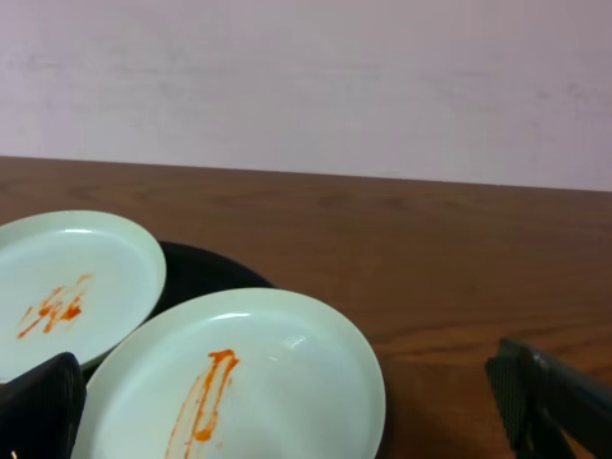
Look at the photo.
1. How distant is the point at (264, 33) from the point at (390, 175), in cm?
Around 25.6cm, point to point.
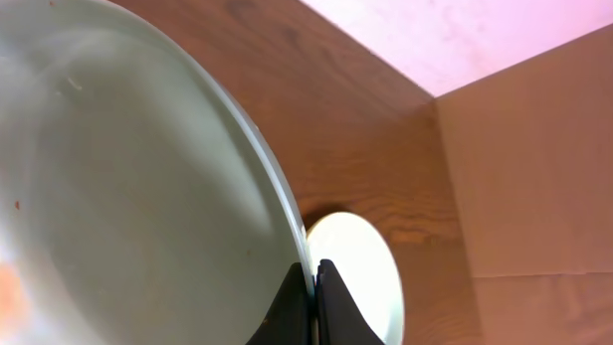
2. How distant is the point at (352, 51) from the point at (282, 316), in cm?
Around 54.8cm, point to point.
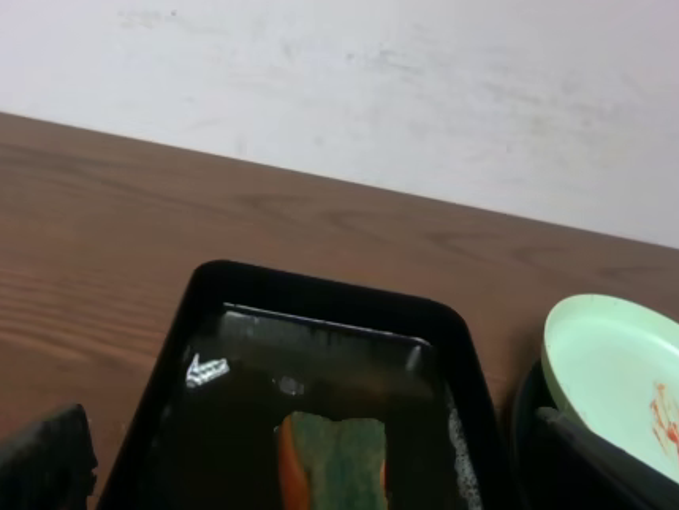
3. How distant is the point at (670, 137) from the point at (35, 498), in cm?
Around 69.3cm, point to point.
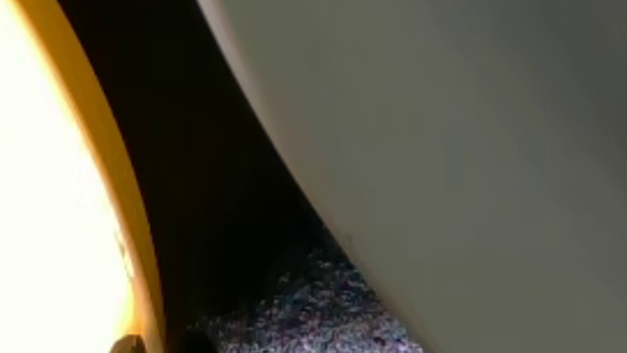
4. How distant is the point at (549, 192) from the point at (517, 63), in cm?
Around 1.3cm, point to point.
